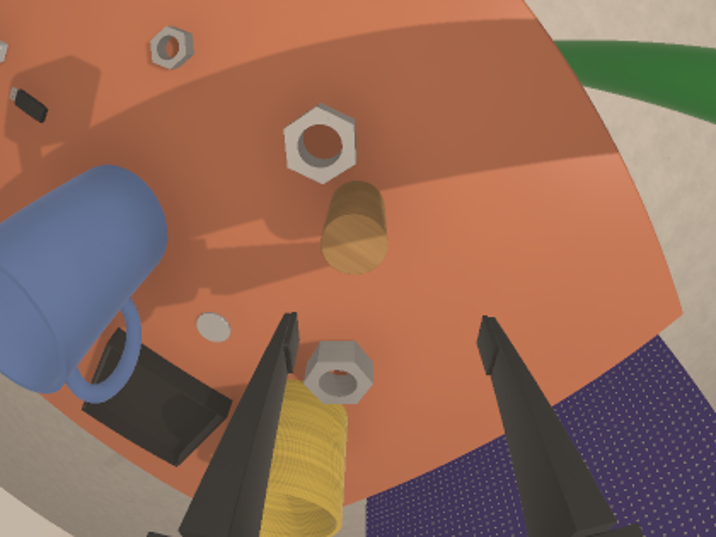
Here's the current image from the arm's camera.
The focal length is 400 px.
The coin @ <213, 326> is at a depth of ten inches.
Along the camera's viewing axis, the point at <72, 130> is seven inches out.
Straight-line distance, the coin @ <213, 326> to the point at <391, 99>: seven inches.
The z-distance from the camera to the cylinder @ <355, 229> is seven inches.
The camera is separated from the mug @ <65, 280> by five inches.
